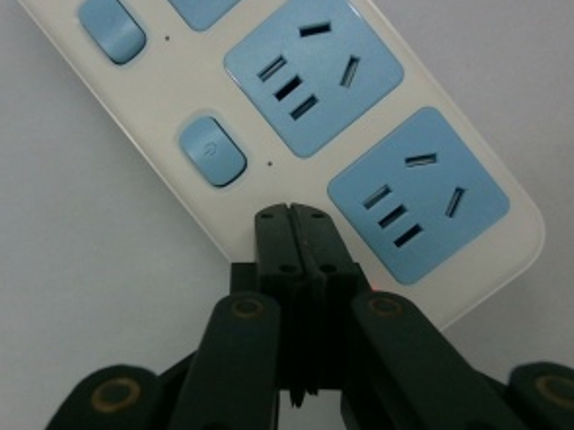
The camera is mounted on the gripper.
(1) Give the horizontal direction the power strip has to move in to be centred in the image.
A. left
B. right
Solution: B
(2) i want the power strip located at x=164, y=143 where the blue rocker switch located at x=213, y=152 is. how far left/right, up/down and forward/back in camera terms?
Solution: 0.5 in to the right, 0.1 in down, 0.1 in back.
